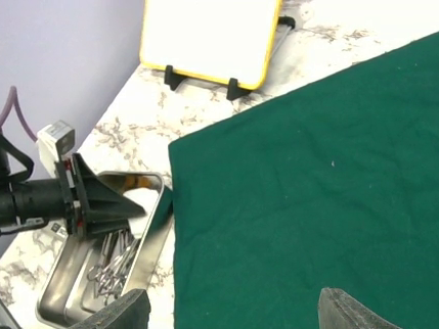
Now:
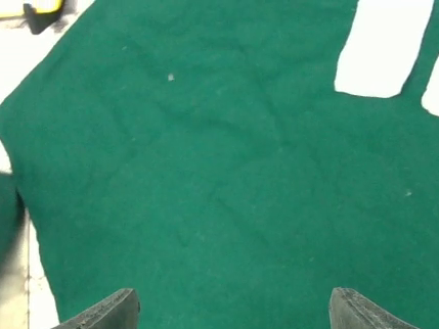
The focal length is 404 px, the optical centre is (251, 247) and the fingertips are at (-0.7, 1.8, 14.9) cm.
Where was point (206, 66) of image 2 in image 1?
[364, 165]
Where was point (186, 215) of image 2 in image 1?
[316, 265]
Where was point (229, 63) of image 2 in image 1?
[384, 169]
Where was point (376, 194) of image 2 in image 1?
out of view
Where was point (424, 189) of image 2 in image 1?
out of view
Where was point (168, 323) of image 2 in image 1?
out of view
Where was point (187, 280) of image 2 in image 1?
[302, 314]
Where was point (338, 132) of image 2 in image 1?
out of view
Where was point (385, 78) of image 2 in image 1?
out of view
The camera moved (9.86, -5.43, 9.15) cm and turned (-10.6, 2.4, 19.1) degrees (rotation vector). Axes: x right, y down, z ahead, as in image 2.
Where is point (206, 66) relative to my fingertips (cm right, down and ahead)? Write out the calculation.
Same point in image 1: (364, 165)
Lens distortion: small
Corrected for the turn = (364, 165) rotated by (10.6, -2.4, -19.1) degrees = (305, 53)
Disparity in x = 305 − 206 = 99 px
Pixels from centre = 305 − 251 = 54 px
Depth = (focal length × move right − pixels from centre × move ahead) / disparity = (404 × 9.86 − 54 × 9.15) / 99 = (3983.44 − 494.1) / 99 = 3489.34 / 99 = 35.2 cm
Right of the camera = (x − centre x) × depth / focal length = (206 − 251) × 35.2 / 404 = -3.9 cm
Down from the camera = (y − centre y) × depth / focal length = (66 − 247) × 35.2 / 404 = -15.8 cm
Offset = (right, down, depth) − fingertips = (-3.9, -15.8, 35.2) − (-0.7, 1.8, 14.9) = (-3.2, -17.6, 20.3) cm
Between the fingers? no
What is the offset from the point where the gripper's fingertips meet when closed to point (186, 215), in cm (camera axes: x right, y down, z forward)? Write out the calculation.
Same point in image 1: (316, 265)
Lens distortion: small
Corrected for the turn = (316, 265) rotated by (10.6, -2.4, -19.1) degrees = (290, 172)
Disparity in x = 290 − 186 = 104 px
Pixels from centre = 290 − 251 = 39 px
Depth = (focal length × move right − pixels from centre × move ahead) / disparity = (404 × 9.86 − 39 × 9.15) / 104 = (3983.44 − 356.85) / 104 = 3626.59 / 104 = 34.9 cm
Right of the camera = (x − centre x) × depth / focal length = (186 − 251) × 34.9 / 404 = -5.6 cm
Down from the camera = (y − centre y) × depth / focal length = (215 − 247) × 34.9 / 404 = -2.8 cm
Offset = (right, down, depth) − fingertips = (-5.6, -2.8, 34.9) − (-0.7, 1.8, 14.9) = (-4.9, -4.6, 20.0) cm
Between the fingers? no
